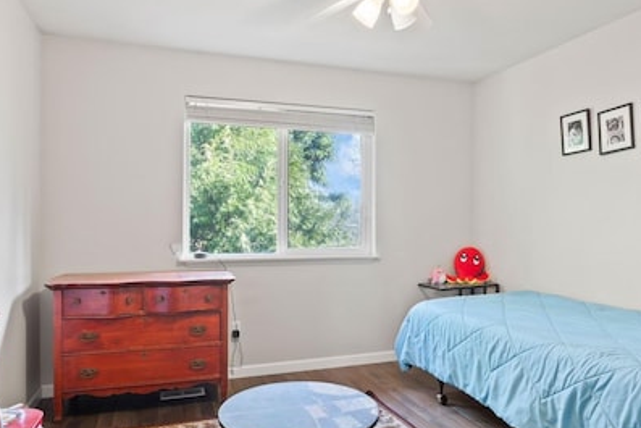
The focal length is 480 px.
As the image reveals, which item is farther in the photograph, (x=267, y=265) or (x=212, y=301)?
(x=267, y=265)

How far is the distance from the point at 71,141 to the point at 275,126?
139 centimetres

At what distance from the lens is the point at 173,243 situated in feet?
11.1

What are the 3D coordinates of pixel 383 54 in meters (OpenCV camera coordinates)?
(0.45, -1.14, 3.54)

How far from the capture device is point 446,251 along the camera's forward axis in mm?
4130

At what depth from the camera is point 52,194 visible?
10.4 ft

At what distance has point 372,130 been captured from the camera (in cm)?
394

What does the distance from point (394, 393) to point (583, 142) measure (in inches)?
82.2

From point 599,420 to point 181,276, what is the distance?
2312mm

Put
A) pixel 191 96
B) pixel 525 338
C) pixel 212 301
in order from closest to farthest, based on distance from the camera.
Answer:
pixel 525 338 → pixel 212 301 → pixel 191 96

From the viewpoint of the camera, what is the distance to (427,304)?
10.2 ft

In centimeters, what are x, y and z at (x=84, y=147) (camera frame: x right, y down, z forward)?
(-157, -43, 326)

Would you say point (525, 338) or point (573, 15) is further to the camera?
point (573, 15)

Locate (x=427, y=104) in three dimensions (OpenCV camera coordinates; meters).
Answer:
(0.90, -0.92, 4.13)

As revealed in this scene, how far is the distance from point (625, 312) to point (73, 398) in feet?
11.0

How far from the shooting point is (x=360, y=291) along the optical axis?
3837mm

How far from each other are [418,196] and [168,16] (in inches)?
90.5

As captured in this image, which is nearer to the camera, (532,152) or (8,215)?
(8,215)

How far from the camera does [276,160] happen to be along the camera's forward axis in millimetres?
3729

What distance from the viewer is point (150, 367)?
110 inches

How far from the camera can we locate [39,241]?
311cm

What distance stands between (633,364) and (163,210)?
113 inches

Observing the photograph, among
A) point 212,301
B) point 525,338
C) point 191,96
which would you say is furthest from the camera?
point 191,96
